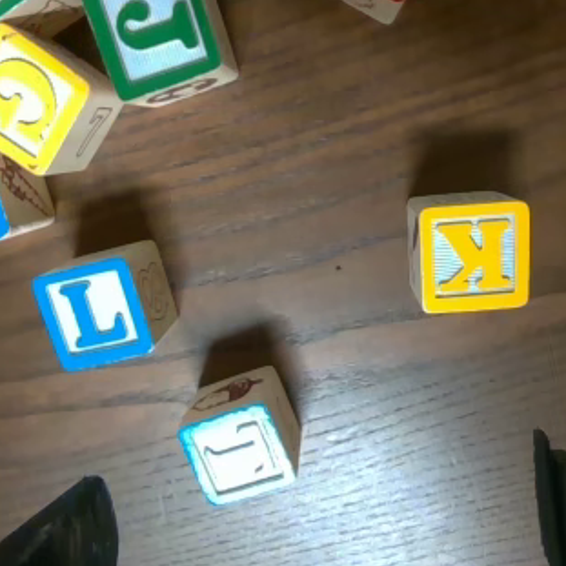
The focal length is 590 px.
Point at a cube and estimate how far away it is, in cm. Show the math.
Location: (466, 226)
Edge pixels: (410, 252), (528, 252)
Size in the image = 528 − 410 = 118 px
True size ≈ 3.2 cm
Distance = focal length × true size / size in the image = 590 × 3.2 / 118 = 16.0 cm
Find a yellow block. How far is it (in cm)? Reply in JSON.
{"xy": [20, 99], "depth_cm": 15.8}
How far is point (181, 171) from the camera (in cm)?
19.2
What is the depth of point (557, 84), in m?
0.180
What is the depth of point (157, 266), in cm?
19.4
